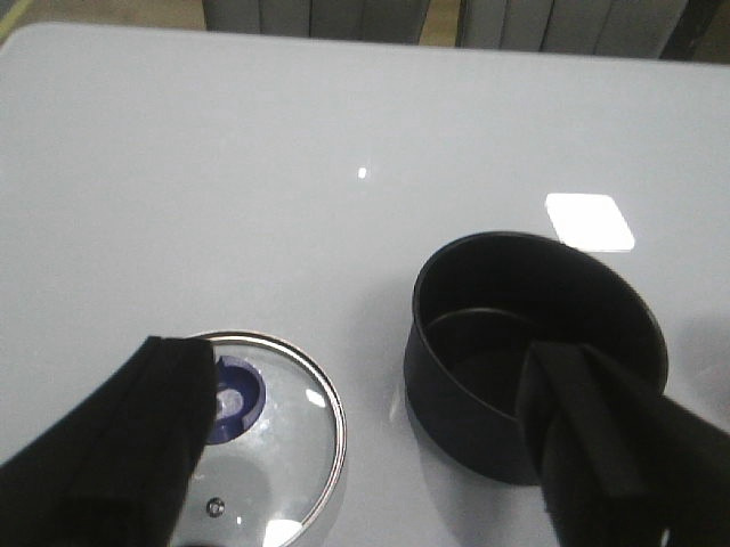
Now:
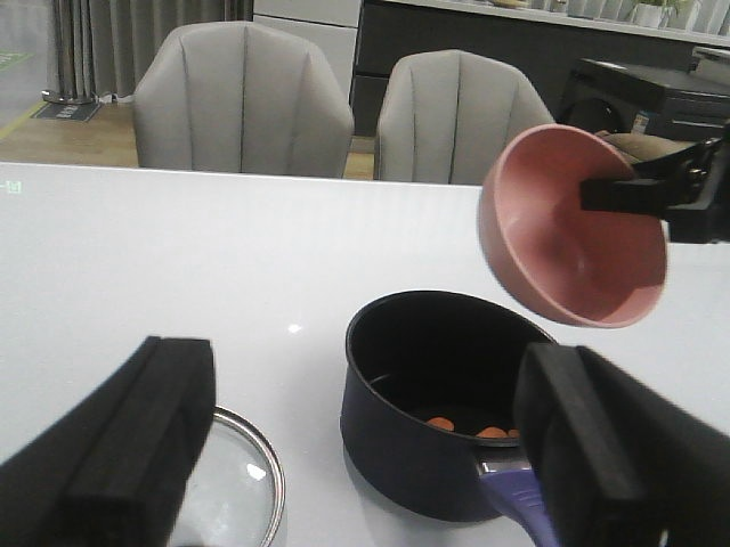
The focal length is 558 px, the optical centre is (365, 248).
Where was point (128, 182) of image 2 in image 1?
[191, 58]
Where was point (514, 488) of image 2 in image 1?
hidden
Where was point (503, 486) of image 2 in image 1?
hidden
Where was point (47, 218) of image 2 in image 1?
[112, 103]
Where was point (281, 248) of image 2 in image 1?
[350, 147]
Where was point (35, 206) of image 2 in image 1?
[100, 89]
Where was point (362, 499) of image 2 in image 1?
[420, 447]
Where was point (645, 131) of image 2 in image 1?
out of view
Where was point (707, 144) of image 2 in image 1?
out of view
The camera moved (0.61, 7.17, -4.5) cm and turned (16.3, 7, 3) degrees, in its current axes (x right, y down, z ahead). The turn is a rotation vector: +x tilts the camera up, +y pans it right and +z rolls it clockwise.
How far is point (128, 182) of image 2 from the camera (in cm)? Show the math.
In image 1: (191, 58)
Lens distortion: small
Without the rotation = (191, 58) rotated by (-16.3, -7, -3) degrees = (118, 230)
Shift in y = 230 − 182 = 48 px
Pixels from centre = 230 − 248 = -18 px
Depth = (focal length × move down − pixels from centre × move ahead) / shift = (558 × 7.17 − (-18) × (-4.5)) / 48 = (4000.86 − 81) / 48 = 3919.86 / 48 = 81.7 cm
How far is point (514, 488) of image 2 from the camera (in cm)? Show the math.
In image 1: hidden, so can't triangulate
Depth by eye ≈ 30.8 cm
